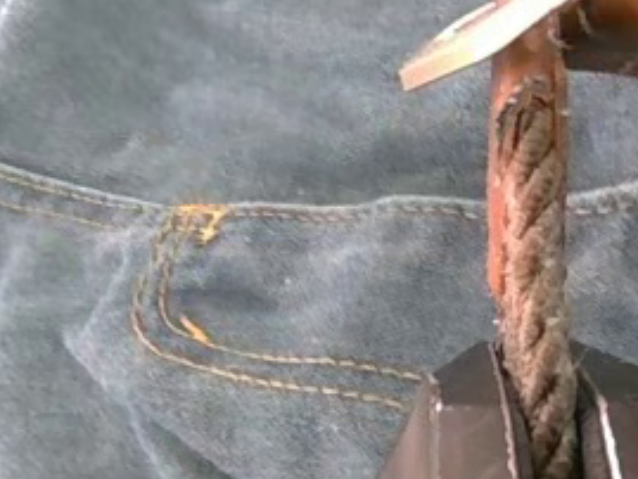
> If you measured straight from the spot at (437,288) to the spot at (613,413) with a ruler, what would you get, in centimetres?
8.6
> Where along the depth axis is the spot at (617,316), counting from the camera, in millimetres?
129
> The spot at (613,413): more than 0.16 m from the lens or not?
No
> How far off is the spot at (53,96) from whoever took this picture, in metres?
0.262
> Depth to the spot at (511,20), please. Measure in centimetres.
9.4
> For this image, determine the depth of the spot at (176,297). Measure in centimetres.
19.6
